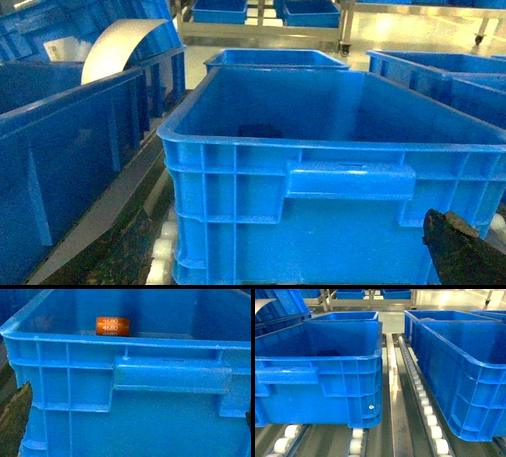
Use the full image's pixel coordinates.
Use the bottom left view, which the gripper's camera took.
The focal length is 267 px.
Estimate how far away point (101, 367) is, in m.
0.24
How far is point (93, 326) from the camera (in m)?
0.67
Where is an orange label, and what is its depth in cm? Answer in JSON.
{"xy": [111, 326], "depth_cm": 61.1}
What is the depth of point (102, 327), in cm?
60.9
